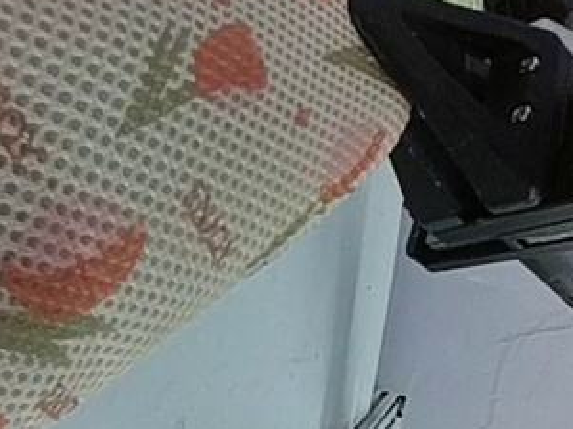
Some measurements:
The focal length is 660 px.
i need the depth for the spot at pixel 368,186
23.4 inches or so.
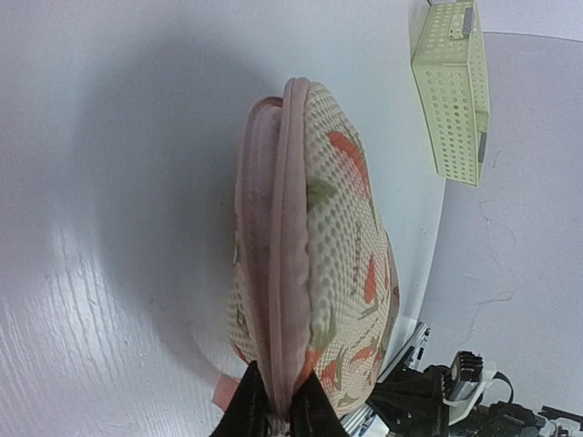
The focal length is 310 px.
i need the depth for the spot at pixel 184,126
5.7 inches or so.
